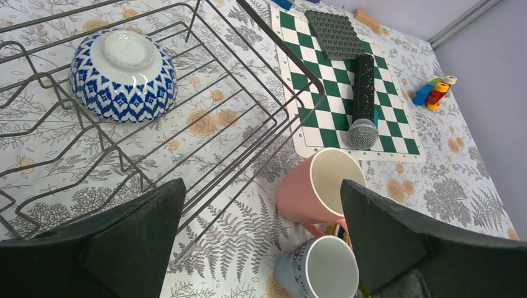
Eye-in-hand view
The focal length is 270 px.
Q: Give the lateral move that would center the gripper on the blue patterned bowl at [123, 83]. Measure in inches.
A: Roughly 5.6in to the left.
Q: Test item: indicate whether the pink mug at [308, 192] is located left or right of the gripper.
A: Right, judging by the image.
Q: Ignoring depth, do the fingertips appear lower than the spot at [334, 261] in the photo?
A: No.
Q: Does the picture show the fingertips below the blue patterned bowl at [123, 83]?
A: Yes.
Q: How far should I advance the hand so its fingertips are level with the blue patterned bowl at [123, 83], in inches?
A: Approximately 5.8in.
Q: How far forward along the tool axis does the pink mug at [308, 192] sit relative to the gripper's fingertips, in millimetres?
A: The pink mug at [308, 192] is 70mm ahead.
